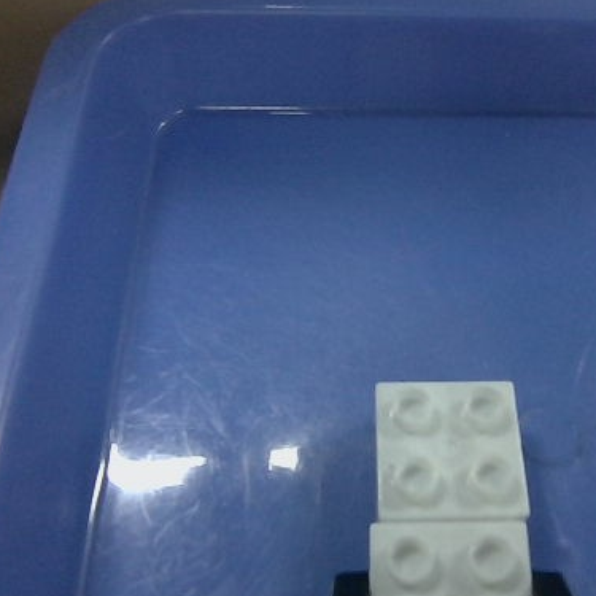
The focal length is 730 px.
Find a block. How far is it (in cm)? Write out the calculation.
Location: (448, 441)
Endpoints: (378, 452), (521, 450)
Size in the image = √((521 − 378)² + (452 − 450)²) = 143 px
Physical size ≈ 3.1 cm
Depth = focal length × physical size ÷ size in the image = 730 × 3.1 ÷ 143 = 15.8 cm
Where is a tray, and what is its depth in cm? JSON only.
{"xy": [286, 197], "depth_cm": 21.9}
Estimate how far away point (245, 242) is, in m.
0.211
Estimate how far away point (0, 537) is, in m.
0.145
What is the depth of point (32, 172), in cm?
18.2
